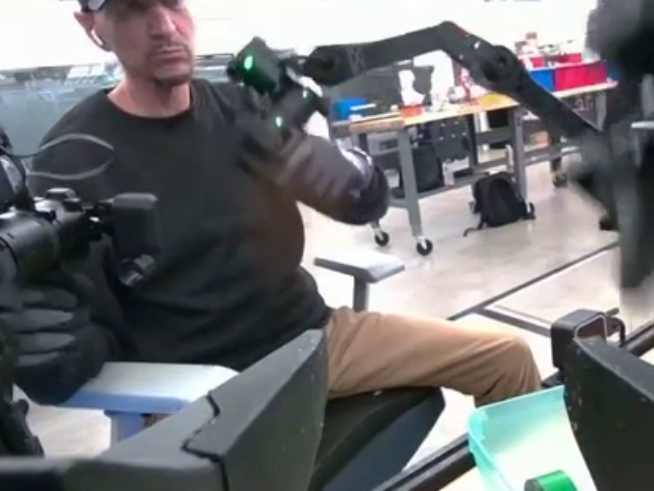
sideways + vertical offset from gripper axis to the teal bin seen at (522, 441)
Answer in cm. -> To center the teal bin seen at (522, 441) on the tool axis, the gripper moves 6.5cm right and 16.2cm down.
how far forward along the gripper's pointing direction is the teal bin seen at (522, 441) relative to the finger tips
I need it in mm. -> Approx. 168mm.
